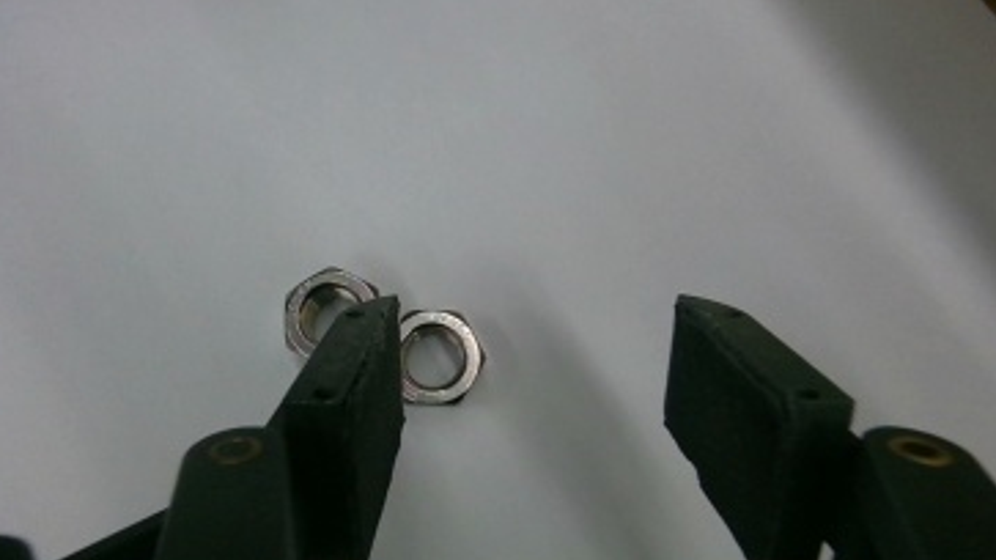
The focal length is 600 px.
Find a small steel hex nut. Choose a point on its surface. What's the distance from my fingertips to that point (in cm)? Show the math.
Where the fingertips would meet: pixel (531, 339), depth: about 11.2 cm
Small steel hex nut: pixel (418, 322), depth: about 14.0 cm
Forward = object depth - fingertip depth = 14.0 - 11.2 = 2.8 cm
Right of the fingertips: about -2.4 cm
Down from the fingertips: about -0.2 cm
Straight-line distance = sqrt(forward^2 + right^2 + down^2) = sqrt(2.8^2 + (-2.4)^2 + (-0.2)^2) = 3.7 cm
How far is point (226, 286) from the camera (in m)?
0.143
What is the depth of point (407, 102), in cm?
15.5
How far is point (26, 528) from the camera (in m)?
0.130
